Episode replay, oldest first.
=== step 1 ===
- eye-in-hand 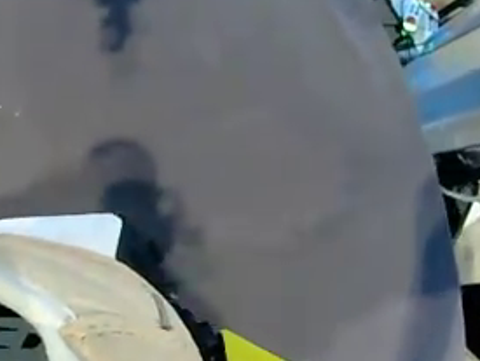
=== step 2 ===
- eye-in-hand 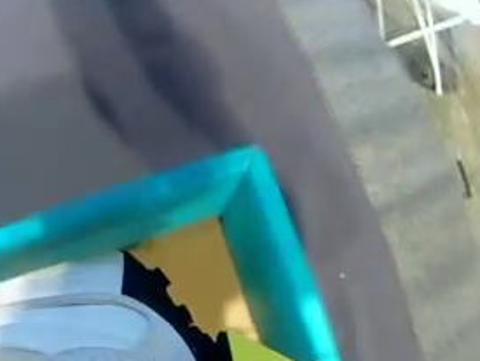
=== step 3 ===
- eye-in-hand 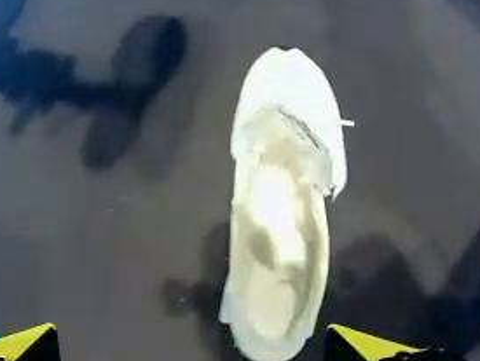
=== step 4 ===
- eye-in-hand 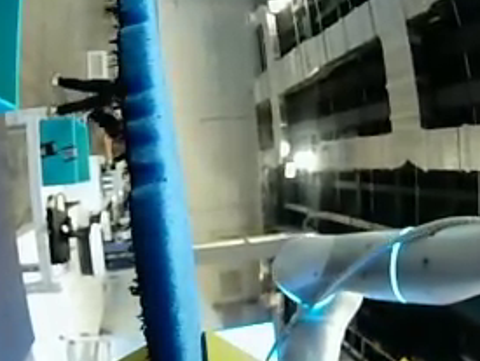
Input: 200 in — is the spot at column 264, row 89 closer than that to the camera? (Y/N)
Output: N
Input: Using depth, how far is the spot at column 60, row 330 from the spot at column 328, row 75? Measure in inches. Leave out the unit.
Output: 271.5
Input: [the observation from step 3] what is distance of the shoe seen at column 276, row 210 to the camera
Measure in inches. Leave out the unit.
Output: 10.6
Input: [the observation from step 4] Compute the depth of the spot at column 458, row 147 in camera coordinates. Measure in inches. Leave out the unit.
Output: 189.0
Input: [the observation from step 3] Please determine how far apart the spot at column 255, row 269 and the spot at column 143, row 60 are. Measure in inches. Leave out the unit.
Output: 11.1
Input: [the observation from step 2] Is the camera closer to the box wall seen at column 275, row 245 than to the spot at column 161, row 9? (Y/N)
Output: Y
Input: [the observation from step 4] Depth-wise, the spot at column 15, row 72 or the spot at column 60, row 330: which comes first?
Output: spot at column 15, row 72
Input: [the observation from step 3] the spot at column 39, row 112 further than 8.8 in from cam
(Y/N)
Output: Y
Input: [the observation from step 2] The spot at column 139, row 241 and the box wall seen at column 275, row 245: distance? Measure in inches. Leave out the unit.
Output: 5.2
